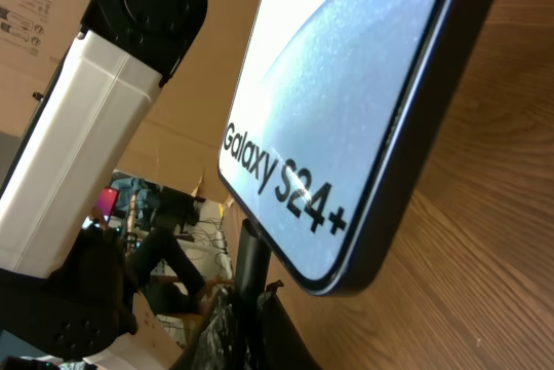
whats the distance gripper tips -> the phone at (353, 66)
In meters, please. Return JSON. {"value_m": 0.069}
